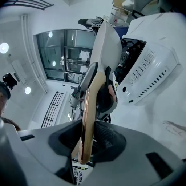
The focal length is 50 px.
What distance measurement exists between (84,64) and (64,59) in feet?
4.015

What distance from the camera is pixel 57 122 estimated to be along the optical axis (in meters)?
3.079

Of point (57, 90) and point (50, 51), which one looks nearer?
point (50, 51)

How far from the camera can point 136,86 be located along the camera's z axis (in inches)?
6.38

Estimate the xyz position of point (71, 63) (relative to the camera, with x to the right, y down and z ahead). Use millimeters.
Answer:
(-1321, -1851, 2968)

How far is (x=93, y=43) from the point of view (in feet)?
7.148

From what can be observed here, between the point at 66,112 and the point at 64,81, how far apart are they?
108.26 inches

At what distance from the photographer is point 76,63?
3.023m

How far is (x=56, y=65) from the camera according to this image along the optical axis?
309.5 cm

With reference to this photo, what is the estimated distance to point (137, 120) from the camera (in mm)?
188

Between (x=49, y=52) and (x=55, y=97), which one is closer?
(x=49, y=52)

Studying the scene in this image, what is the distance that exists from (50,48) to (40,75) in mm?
2235

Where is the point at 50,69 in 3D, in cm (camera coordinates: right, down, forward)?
(-313.8, -180.2, 322.1)

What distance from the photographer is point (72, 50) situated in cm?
241.3

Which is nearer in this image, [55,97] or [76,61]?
[76,61]

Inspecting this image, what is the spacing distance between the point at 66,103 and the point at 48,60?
363.9 centimetres

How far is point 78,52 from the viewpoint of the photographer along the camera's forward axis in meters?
2.519
